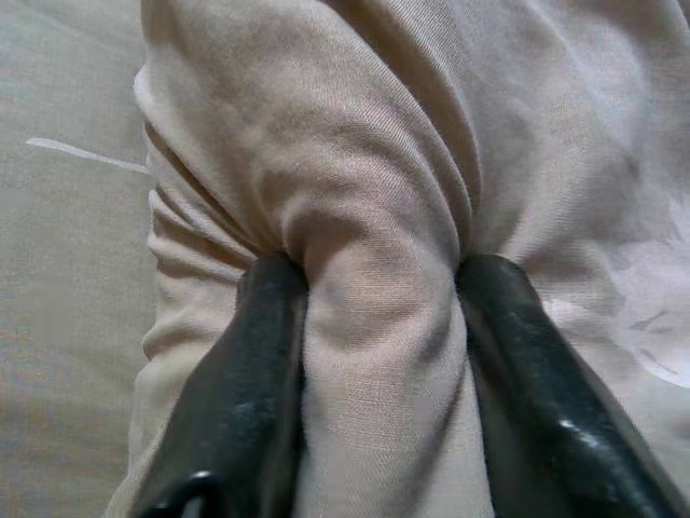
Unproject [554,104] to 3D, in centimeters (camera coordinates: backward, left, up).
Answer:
(-9.9, -4.6, 3.5)

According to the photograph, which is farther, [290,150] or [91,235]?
[91,235]

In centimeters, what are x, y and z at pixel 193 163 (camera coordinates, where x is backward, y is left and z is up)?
(-9.9, 3.6, 2.2)

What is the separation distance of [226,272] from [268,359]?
0.166 ft

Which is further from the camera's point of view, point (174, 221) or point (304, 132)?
point (174, 221)

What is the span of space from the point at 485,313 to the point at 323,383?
0.099 feet

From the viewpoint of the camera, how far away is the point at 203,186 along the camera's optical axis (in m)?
0.104

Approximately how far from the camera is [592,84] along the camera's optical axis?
0.340 ft

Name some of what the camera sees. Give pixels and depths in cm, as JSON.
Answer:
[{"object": "pillow", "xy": [378, 314], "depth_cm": 6.8}]

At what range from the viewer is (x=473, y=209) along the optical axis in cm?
8.9

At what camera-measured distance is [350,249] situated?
72mm

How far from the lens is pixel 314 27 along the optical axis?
0.071 meters

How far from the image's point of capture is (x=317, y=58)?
0.072 metres

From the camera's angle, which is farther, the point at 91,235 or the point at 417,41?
the point at 91,235

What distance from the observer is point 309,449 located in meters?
0.065

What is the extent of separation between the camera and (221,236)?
0.345 ft

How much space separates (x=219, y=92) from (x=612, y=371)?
10.8 centimetres

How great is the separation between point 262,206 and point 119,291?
0.198 ft
